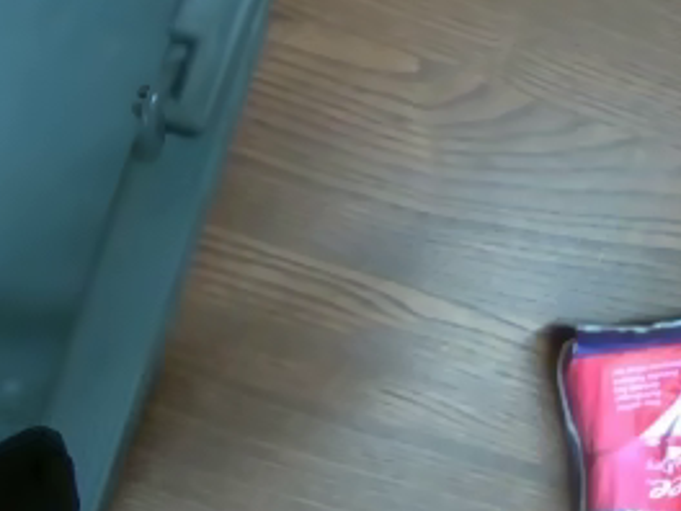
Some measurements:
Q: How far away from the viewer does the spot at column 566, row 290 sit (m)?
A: Close to 0.460 m.
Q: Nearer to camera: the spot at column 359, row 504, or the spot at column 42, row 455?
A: It's the spot at column 42, row 455.
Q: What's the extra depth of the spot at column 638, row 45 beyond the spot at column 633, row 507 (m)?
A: by 0.068 m
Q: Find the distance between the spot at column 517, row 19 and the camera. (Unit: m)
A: Roughly 0.467 m from the viewpoint.
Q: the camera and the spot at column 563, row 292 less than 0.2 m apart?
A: no
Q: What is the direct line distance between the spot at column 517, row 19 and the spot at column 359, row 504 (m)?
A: Just about 0.281 m.
